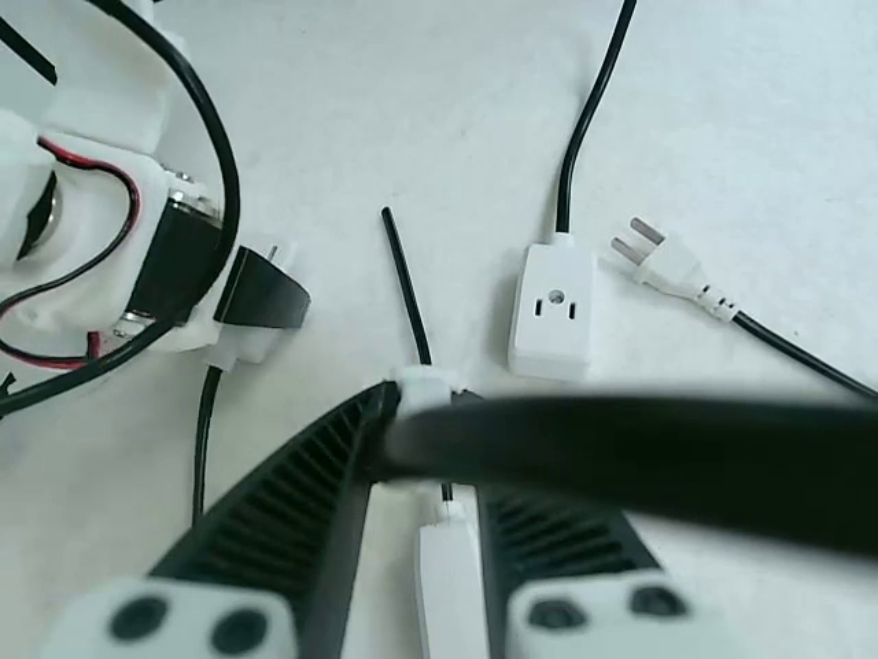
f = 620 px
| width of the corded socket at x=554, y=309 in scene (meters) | 0.03 |
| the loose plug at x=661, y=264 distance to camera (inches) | 9 |
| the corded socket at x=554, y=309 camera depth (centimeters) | 22 |
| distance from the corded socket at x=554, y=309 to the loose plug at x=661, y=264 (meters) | 0.04 |
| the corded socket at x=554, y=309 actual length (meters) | 0.05 |
